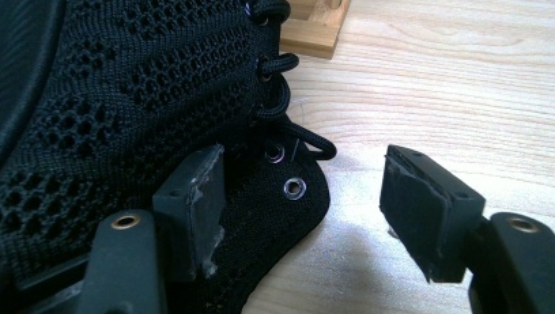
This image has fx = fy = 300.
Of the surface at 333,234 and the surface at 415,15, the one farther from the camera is the surface at 415,15.
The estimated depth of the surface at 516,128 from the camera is 14.6 cm.
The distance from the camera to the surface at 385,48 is 17.7 cm.
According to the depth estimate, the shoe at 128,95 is 7.8 cm from the camera.
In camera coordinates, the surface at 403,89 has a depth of 16.3 cm.
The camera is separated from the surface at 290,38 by 17.5 cm.
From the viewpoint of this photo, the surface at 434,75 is 16.5 cm away.
